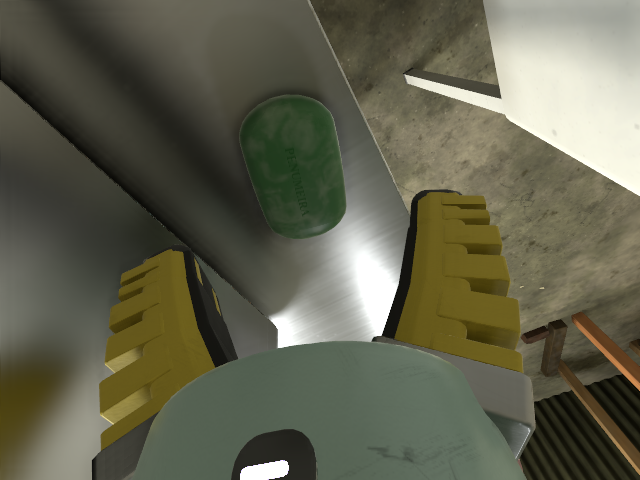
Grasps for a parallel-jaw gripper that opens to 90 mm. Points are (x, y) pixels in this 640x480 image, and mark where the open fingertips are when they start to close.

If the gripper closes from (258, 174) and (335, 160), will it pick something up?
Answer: No

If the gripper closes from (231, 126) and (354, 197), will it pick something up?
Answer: Yes

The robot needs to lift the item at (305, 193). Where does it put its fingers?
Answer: [[238, 179], [356, 154]]

